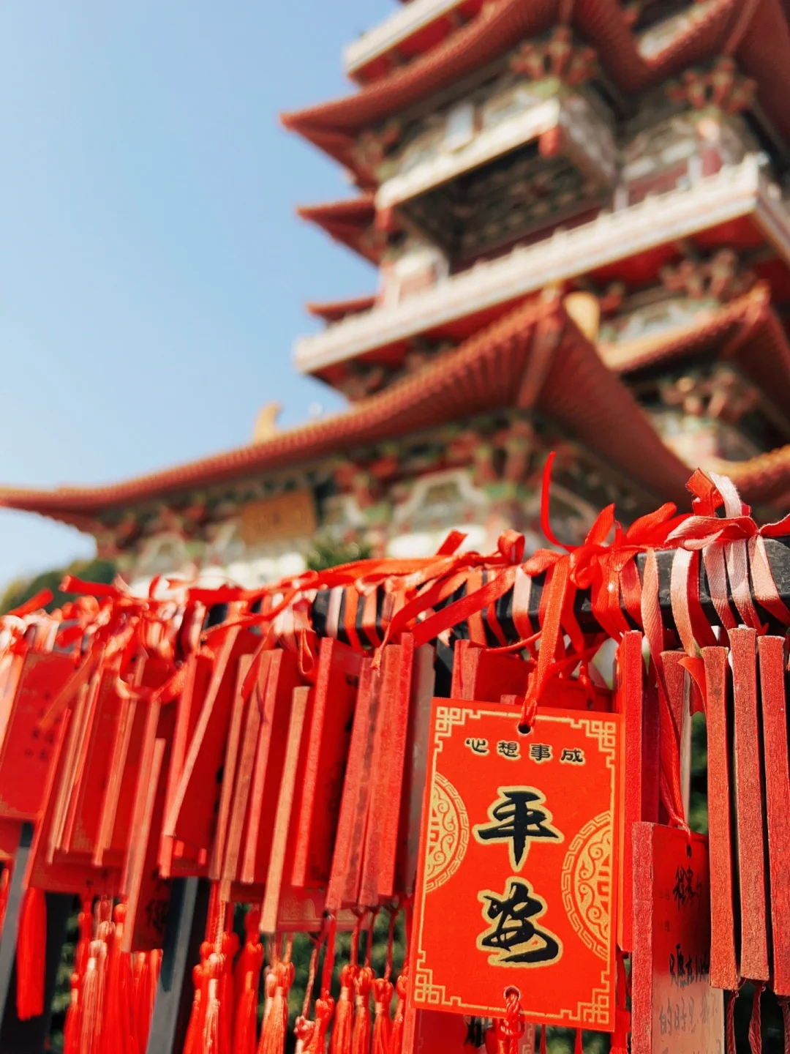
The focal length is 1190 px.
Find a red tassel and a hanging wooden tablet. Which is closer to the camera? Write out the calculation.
Red tassel: at (31, 955), depth: about 59.0 cm
Hanging wooden tablet: at (749, 804), depth: about 39.0 cm
Compare the depths: 39.0 < 59.0
Answer: hanging wooden tablet
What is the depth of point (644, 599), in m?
0.432
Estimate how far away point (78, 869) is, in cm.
56.8
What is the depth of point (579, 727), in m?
0.421
